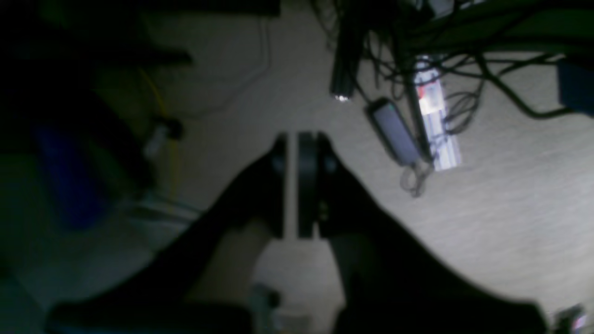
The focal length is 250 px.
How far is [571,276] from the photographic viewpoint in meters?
0.391

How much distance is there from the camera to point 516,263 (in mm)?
398

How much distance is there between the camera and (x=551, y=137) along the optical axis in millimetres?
333

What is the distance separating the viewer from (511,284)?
410 millimetres

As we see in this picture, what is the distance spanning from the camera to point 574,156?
33.4 centimetres

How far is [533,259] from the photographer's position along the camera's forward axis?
39.0cm

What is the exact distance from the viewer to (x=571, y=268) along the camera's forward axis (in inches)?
15.22
